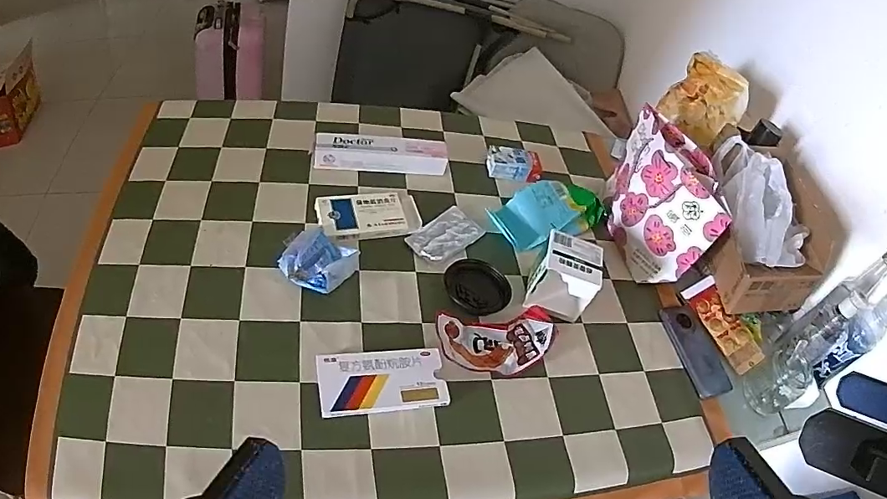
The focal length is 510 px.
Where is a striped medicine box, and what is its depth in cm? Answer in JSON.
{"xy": [382, 384], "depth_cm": 57.8}
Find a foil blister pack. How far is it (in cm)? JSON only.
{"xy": [447, 234], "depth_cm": 74.4}
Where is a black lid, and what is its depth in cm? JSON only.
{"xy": [477, 285], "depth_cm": 69.6}
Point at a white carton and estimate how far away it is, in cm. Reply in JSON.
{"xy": [566, 275], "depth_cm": 64.5}
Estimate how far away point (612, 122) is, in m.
1.373
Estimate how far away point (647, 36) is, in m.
1.278
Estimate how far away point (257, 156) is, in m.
0.728
